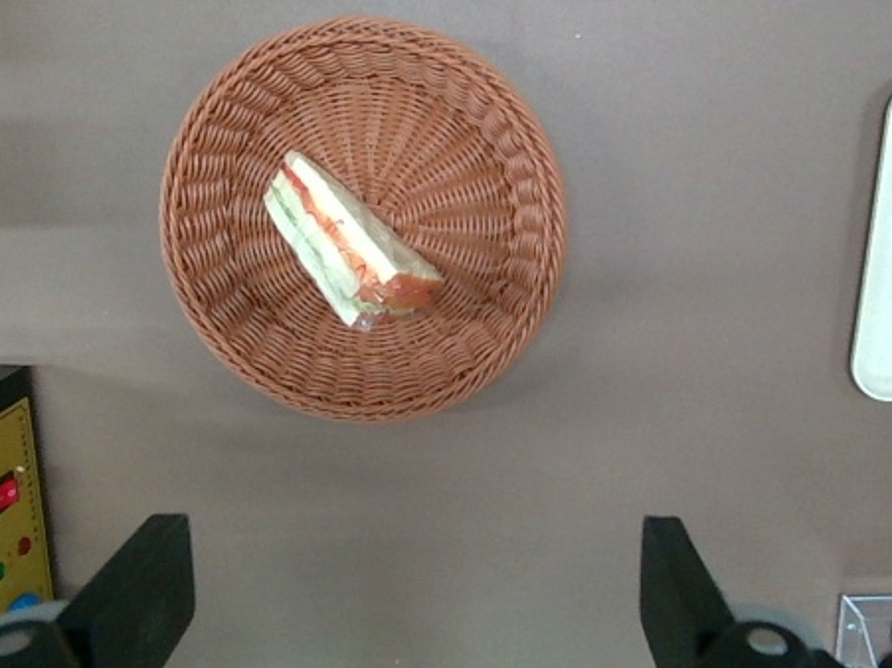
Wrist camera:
**In the camera's frame, what displacement brings the basket at (216, 275) to where the sandwich at (349, 242) is? Give left/right, up/down and forward/back.
a. 4.5 inches to the right, 0.8 inches down and 3.0 inches back b. 4.5 inches to the left, 0.8 inches up and 3.0 inches back c. 4.5 inches to the left, 0.8 inches down and 3.0 inches back d. 4.5 inches to the right, 0.8 inches up and 3.0 inches back**
d. 4.5 inches to the right, 0.8 inches up and 3.0 inches back

**Hey, can you tell me if the basket at (216, 275) is narrower than 5 inches?
a. Yes b. No**
b. No

